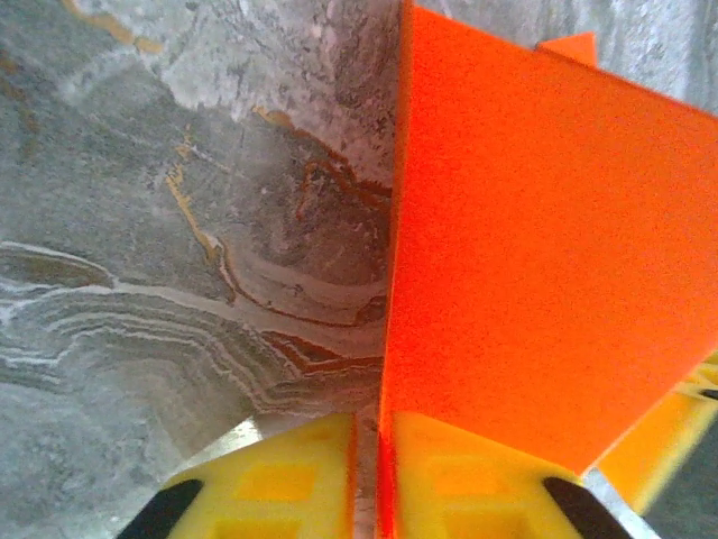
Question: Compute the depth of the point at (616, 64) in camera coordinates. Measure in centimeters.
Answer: 14.1 centimeters

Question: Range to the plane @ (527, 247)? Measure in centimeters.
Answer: 10.1 centimeters

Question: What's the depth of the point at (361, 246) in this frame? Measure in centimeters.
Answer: 10.0 centimeters

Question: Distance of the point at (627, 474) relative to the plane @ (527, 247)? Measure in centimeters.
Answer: 6.4 centimeters

